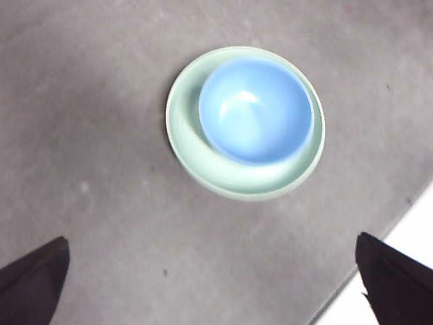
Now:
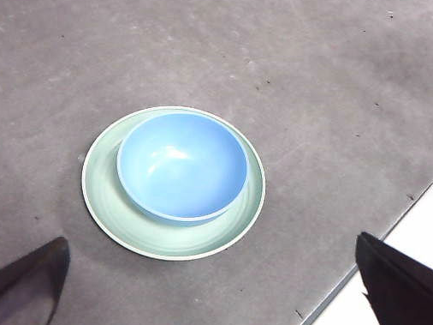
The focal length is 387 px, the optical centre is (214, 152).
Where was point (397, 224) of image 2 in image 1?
[395, 226]
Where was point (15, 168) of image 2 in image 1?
[24, 203]
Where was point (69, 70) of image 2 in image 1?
[58, 73]
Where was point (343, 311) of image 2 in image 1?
[334, 321]
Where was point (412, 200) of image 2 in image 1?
[409, 203]
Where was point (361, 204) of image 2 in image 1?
[360, 212]
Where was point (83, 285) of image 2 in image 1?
[107, 319]
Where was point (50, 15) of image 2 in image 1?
out of view
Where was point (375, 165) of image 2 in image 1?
[378, 164]
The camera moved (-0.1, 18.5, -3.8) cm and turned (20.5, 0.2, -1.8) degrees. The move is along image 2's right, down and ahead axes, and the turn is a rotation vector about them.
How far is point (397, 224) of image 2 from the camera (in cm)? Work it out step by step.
Same point in image 1: (395, 226)
Lens distortion: small
Corrected for the turn = (395, 226) rotated by (-20.5, -0.2, 1.8) degrees = (416, 394)
Shift in y = 394 - 224 = 170 px
Pixels from centre = 394 - 152 = 242 px
Depth = (focal length · move down - pixels from centre · move ahead) / shift = (387 · 18.5 - 242 · (-3.8)) / 170 = (7159.5 - (-919.6)) / 170 = 8079.1 / 170 = 47.5 cm
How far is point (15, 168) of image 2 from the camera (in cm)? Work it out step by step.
Same point in image 1: (24, 203)
Lens distortion: small
Corrected for the turn = (24, 203) rotated by (-20.5, -0.2, 1.8) degrees = (-5, 351)
Shift in y = 351 - 168 = 183 px
Pixels from centre = 351 - 152 = 199 px
Depth = (focal length · move down - pixels from centre · move ahead) / shift = (387 · 18.5 - 199 · (-3.8)) / 183 = (7159.5 - (-756.2)) / 183 = 7915.7 / 183 = 43.3 cm
